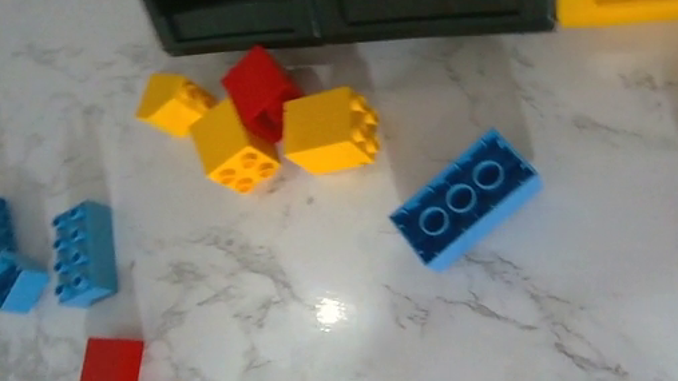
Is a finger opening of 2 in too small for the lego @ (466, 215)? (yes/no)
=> No
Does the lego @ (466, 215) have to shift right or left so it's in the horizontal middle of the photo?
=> Left
